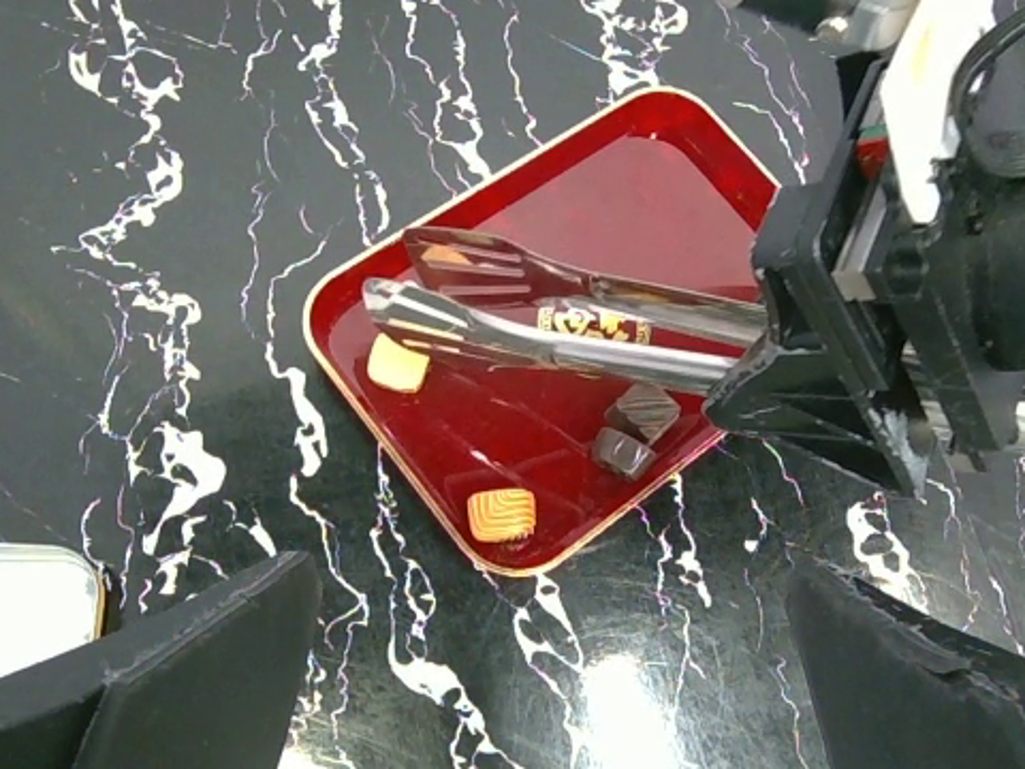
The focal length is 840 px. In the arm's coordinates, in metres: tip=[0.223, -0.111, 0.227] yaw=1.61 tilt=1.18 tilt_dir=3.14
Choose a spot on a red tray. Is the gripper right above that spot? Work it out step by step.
Red tray: at (650, 193)
Going straight down, the gripper lands at: (497, 671)
Gap right in the picture: about 0.070 m
Gap up in the picture: about 0.242 m
Picture right, in the arm's axes = (cos(yaw), sin(yaw)) = (cos(1.61), sin(1.61)) = (-0.039, 0.999)
Picture up, in the arm's axes = (-sin(yaw), cos(yaw)) = (-0.999, -0.039)
Move = gap right * picture right + gap up * picture up = 0.070 * (-0.039, 0.999) + 0.242 * (-0.999, -0.039) = (-0.244, 0.060) m
Target = tip + move = (0.223, -0.111) + (-0.244, 0.060) = (-0.021, -0.051) m
Length of the move = sqrt((-0.244)^2 + 0.060^2) = 0.251 m
Lined up (within 0.02 m)? 0.251 >= 0.02, so no
